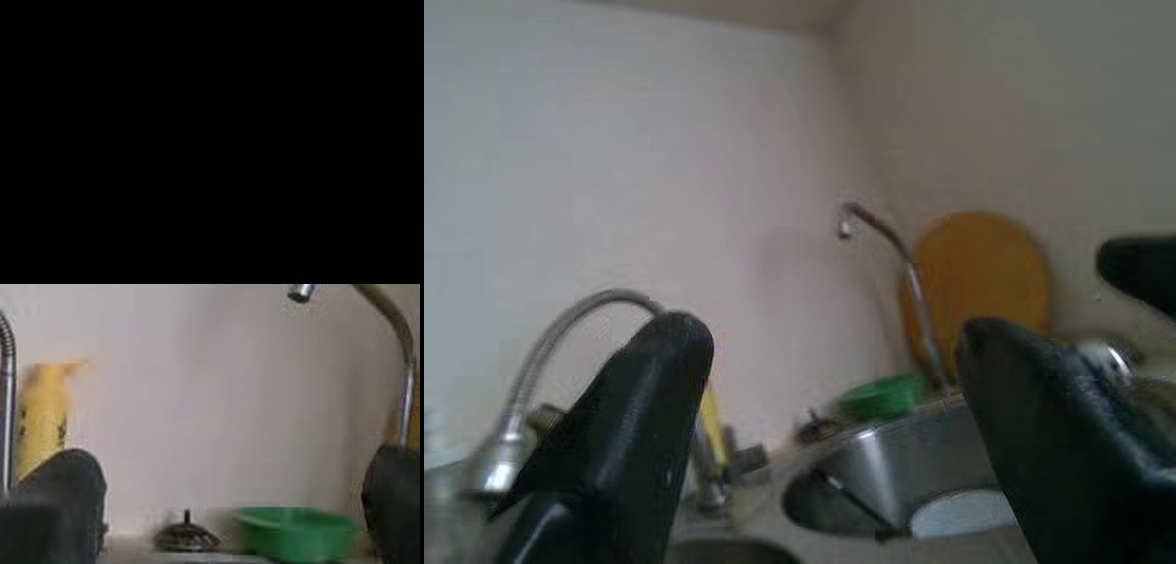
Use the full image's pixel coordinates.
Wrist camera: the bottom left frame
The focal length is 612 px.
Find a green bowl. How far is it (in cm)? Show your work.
Position in the image: (293, 530)
Edge pixels: (243, 538), (356, 538)
Span in the image = 356 - 243 = 113 px
Real span ≈ 12.3 cm
Depth = focal length × real span / span in the image = 612 × 12.3 / 113 = 66.6 cm
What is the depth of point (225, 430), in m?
0.746
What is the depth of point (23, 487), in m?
0.083
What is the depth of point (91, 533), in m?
0.087
